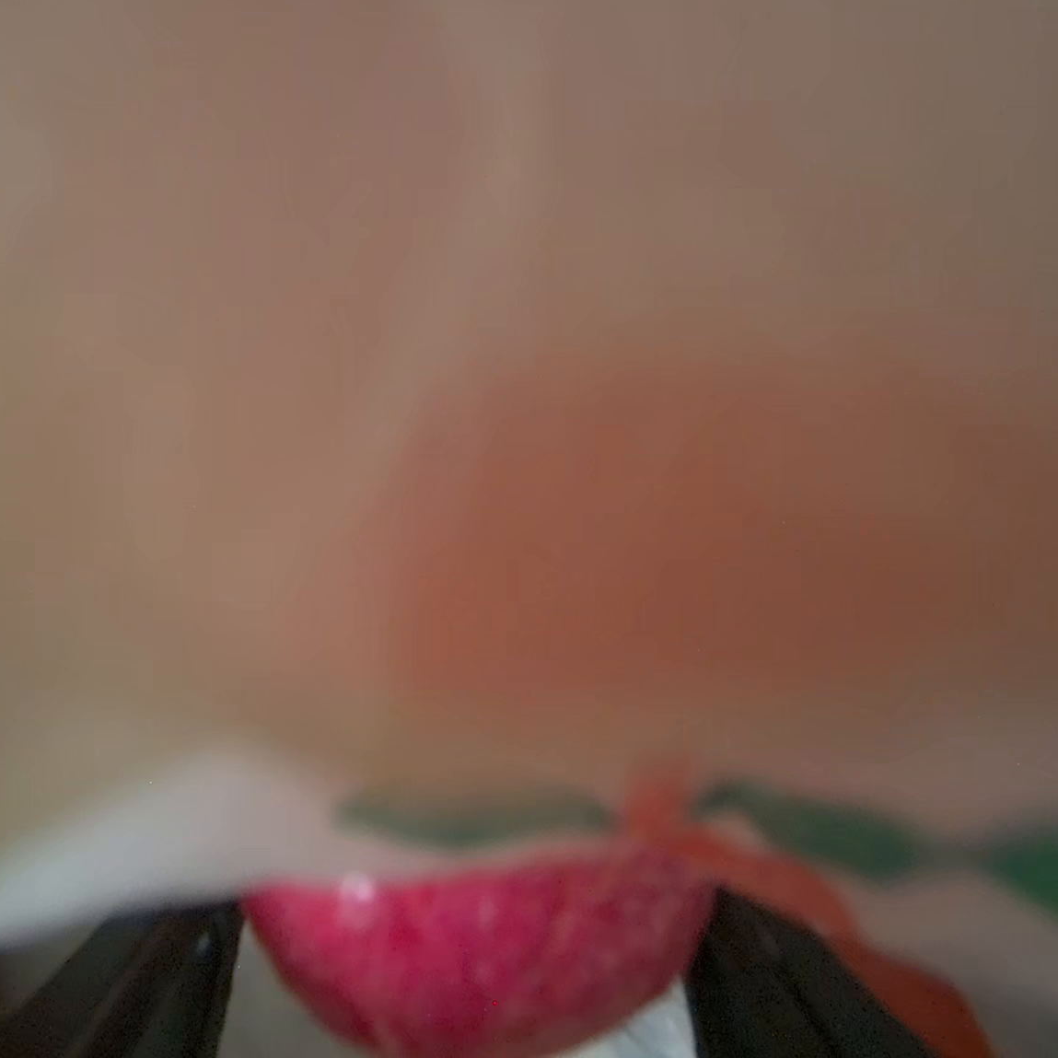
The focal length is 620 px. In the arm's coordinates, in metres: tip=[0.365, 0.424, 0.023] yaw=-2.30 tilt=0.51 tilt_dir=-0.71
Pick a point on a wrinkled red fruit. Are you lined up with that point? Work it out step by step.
Wrinkled red fruit: pixel (492, 963)
Going straight down, the gripper lands at: (463, 849)
Gap right in the picture ≈ 0.003 m
Gap up in the picture ≈ 0.004 m
Picture right, in the arm's axes = (cos(yaw), sin(yaw)) = (cos(-2.30), sin(-2.30)) = (-0.666, -0.746)
Picture up, in the arm's axes = (-sin(yaw), cos(yaw)) = (0.746, -0.666)
Move = gap right × picture right + gap up × picture up = 0.003 × (-0.666, -0.746) + 0.004 × (0.746, -0.666) = (0.001, -0.005) m
Goal = tip + move = (0.365, 0.424) + (0.001, -0.005) = (0.366, 0.419) m
Length of the move = √(0.001² + (-0.005)²) = 0.005 m
Lined up (within 0.02 m)? 0.005 < 0.02, so yes
